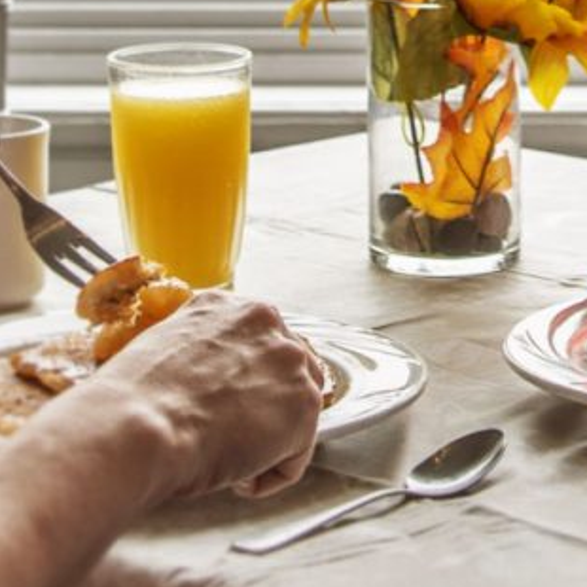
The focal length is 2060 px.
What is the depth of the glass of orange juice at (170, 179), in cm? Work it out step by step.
Opposite edges: (196, 43), (196, 288)
Physical size: about 16.7 cm
Apparent size = 288 - 43 = 245 px
Distance from the camera = focal length * physical size / apparent size = 2060 * 16.7 / 245 = 140.4 cm
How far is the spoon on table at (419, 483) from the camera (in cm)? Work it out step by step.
Opposite edges: (242, 555), (503, 431)
Physical size: about 13.9 cm
Apparent size = sqrt((503 - 242)^2 + (555 - 431)^2) = 289 px
Distance from the camera = focal length * physical size / apparent size = 2060 * 13.9 / 289 = 99.1 cm
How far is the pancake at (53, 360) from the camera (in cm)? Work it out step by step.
Opposite edges: (12, 370), (94, 341)
Physical size: about 4.6 cm
Apparent size = sqrt((94 - 12)^2 + (370 - 341)^2) = 87 px
Distance from the camera = focal length * physical size / apparent size = 2060 * 4.6 / 87 = 108.9 cm
